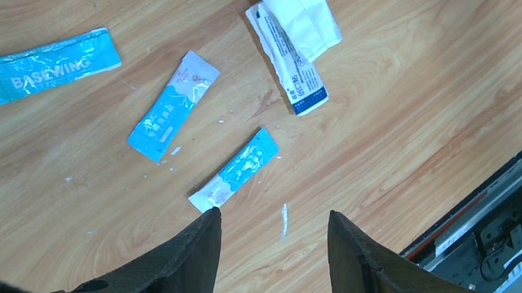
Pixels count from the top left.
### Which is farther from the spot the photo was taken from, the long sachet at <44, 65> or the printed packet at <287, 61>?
the printed packet

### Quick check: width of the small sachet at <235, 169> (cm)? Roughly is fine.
2 centimetres

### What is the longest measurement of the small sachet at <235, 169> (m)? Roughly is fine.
0.08 metres

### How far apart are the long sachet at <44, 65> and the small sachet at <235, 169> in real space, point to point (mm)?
135 millimetres

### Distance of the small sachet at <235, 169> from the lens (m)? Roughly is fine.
0.27 metres

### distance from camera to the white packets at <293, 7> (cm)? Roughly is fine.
24 centimetres

